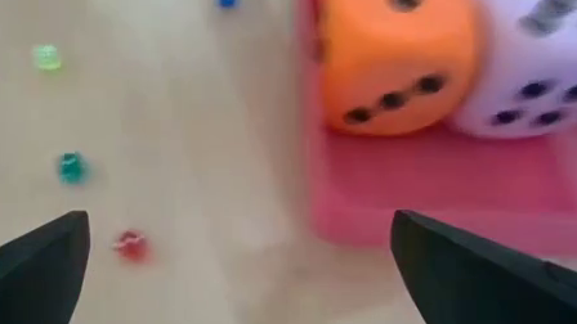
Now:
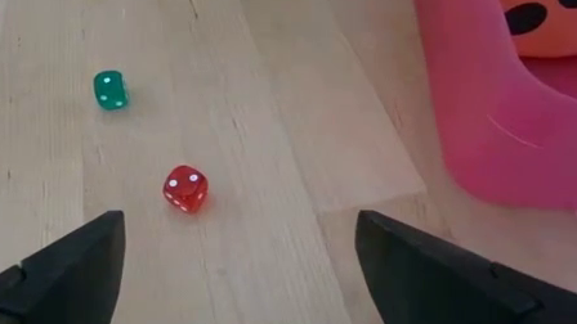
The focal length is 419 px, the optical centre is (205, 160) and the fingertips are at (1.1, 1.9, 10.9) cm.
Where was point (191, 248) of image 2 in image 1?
[135, 290]
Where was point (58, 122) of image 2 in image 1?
[31, 196]
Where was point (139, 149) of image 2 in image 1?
[96, 215]
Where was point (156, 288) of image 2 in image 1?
[111, 319]
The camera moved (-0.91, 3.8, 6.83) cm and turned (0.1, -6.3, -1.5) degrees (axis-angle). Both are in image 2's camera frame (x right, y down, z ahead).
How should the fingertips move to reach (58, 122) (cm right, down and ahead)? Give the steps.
In image 1: (31, 196)
Lens distortion: small
With the camera's turn undone = (31, 196) rotated by (-0.1, 6.3, 1.5) degrees = (82, 192)
Shift in y = 192 − 122 = 70 px
Pixels from centre = 192 − 160 = 32 px
Depth = (focal length × move down − pixels from centre × move ahead) / shift = (419 × 3.8 − 32 × 6.83) / 70 = (1592.2 − 218.56) / 70 = 1373.64 / 70 = 19.6 cm
Right of the camera = (x − centre x) × depth / focal length = (58 − 205) × 19.6 / 419 = -6.9 cm
Down from the camera = (y − centre y) × depth / focal length = (122 − 160) × 19.6 / 419 = -1.8 cm
From the fingertips = (right, down, depth) − fingertips = (-6.9, -1.8, 19.6) − (1.1, 1.9, 10.9) = (-8.0, -3.7, 8.7) cm
Would closing now pinch that exact spot? no
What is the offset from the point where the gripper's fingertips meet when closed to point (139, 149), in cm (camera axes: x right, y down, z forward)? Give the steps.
In image 1: (96, 215)
Lens distortion: small
With the camera's turn undone = (96, 215) rotated by (-0.1, 6.3, 1.5) degrees = (143, 212)
Shift in y = 212 − 149 = 63 px
Pixels from centre = 212 − 160 = 52 px
Depth = (focal length × move down − pixels from centre × move ahead) / shift = (419 × 3.8 − 52 × 6.83) / 63 = (1592.2 − 355.16) / 63 = 1237.04 / 63 = 19.6 cm
Right of the camera = (x − centre x) × depth / focal length = (139 − 205) × 19.6 / 419 = -3.1 cm
Down from the camera = (y − centre y) × depth / focal length = (149 − 160) × 19.6 / 419 = -0.5 cm
From the fingertips = (right, down, depth) − fingertips = (-3.1, -0.5, 19.6) − (1.1, 1.9, 10.9) = (-4.2, -2.4, 8.7) cm
Would closing now pinch that exact spot? no
